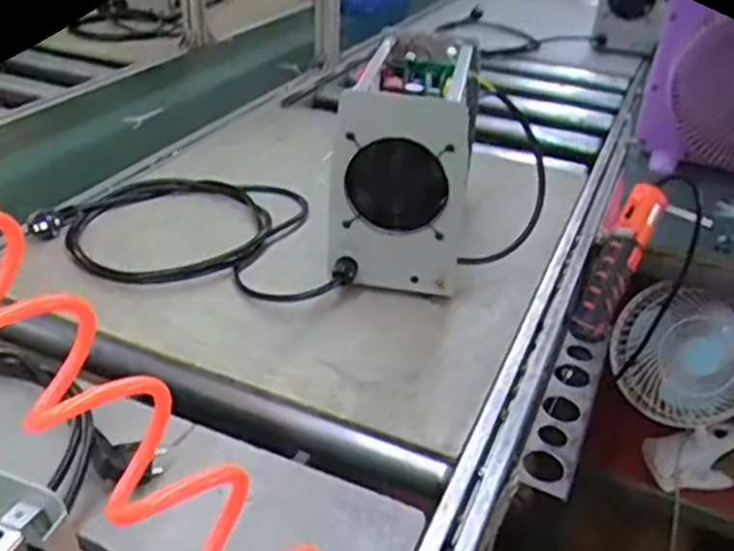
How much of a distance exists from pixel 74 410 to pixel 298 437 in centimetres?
38.8

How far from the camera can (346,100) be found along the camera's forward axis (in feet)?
2.539

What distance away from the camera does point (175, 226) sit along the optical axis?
3.199 feet

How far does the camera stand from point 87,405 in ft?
1.160

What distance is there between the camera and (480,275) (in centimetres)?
89.1

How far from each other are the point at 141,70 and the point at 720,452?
4.474 ft

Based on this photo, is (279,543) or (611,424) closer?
(279,543)

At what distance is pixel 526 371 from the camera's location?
775 mm

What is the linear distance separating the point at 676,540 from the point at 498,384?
0.639 metres

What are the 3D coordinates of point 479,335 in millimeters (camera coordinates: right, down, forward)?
(127, 68, 828)

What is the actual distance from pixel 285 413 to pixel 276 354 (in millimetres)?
71

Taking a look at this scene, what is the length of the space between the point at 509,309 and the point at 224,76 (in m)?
1.056

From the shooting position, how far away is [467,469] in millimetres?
646

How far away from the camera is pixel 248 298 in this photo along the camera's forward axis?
33.61 inches

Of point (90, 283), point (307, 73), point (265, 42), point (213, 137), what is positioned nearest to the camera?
point (90, 283)

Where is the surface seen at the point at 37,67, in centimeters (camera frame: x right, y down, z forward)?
(-70.9, -44.8, 157.3)

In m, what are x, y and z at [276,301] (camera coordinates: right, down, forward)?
(-0.105, 0.030, 0.850)

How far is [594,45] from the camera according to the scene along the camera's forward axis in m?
2.091

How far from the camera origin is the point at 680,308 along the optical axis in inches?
42.24

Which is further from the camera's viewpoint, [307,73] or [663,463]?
[307,73]

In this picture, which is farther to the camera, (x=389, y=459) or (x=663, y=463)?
(x=663, y=463)

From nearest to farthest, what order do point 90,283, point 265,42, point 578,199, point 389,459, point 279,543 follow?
point 279,543, point 389,459, point 90,283, point 578,199, point 265,42

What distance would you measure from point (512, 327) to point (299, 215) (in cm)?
33.6
